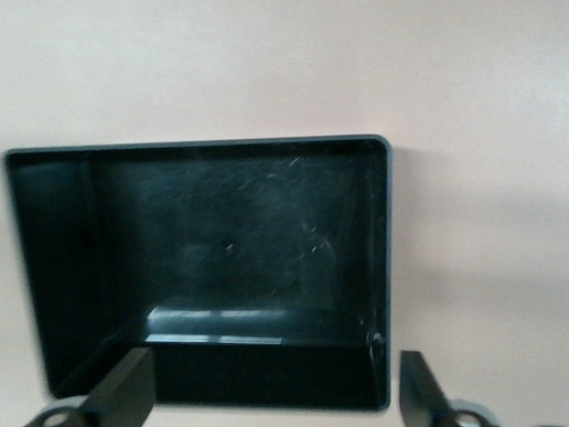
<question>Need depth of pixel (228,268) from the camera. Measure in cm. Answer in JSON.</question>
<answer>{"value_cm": 46.8}</answer>
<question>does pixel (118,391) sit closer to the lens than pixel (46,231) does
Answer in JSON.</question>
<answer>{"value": true}</answer>
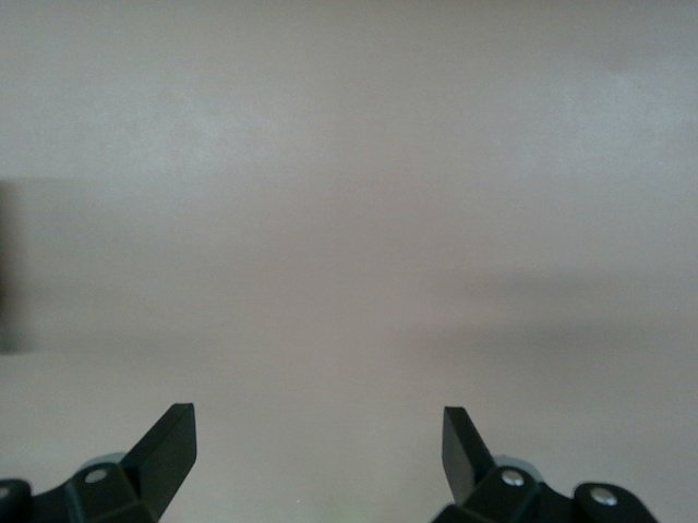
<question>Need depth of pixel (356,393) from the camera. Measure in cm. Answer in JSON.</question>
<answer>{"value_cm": 61.5}</answer>
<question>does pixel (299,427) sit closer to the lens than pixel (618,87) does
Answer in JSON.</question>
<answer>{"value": false}</answer>
